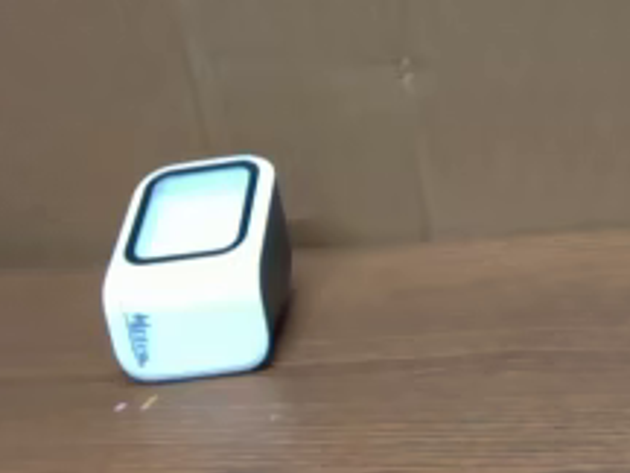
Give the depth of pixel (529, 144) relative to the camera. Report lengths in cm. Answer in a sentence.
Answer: From the viewpoint of this photo, pixel (529, 144) is 60.7 cm away.
